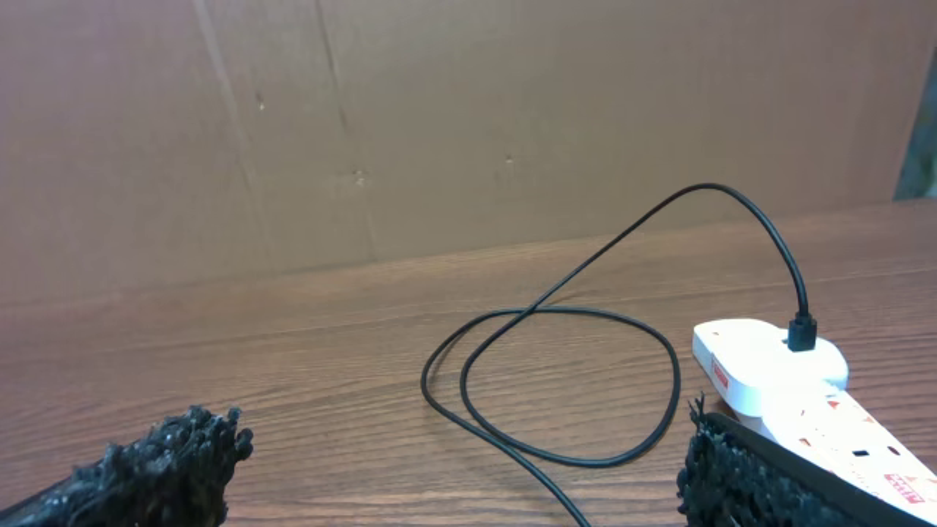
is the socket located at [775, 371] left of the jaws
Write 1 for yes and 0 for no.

0

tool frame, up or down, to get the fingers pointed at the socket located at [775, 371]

down

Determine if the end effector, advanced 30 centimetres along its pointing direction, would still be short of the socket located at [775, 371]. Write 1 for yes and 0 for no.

0

